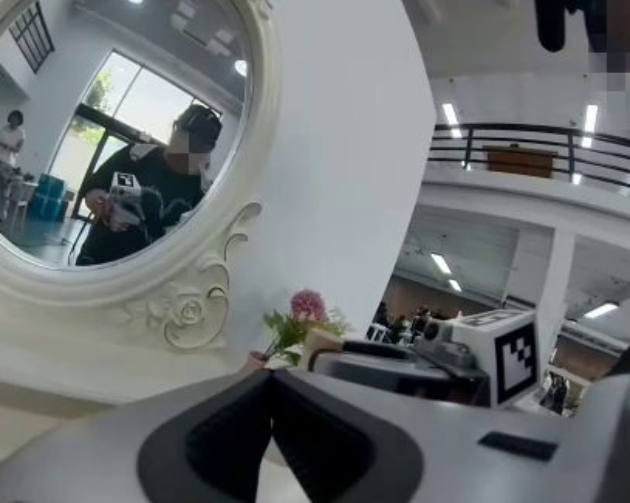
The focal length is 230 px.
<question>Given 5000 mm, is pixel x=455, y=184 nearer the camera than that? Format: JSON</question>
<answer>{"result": true}</answer>
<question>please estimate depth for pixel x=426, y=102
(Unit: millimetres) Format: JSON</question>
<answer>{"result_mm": 964}</answer>
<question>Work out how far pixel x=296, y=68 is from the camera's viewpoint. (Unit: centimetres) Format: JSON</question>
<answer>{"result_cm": 42.3}</answer>
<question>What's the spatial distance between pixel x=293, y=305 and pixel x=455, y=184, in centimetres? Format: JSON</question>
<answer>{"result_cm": 357.8}</answer>
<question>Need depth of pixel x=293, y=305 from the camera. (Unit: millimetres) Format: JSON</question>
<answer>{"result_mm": 411}</answer>
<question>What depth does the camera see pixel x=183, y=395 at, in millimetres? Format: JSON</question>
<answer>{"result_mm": 70}</answer>
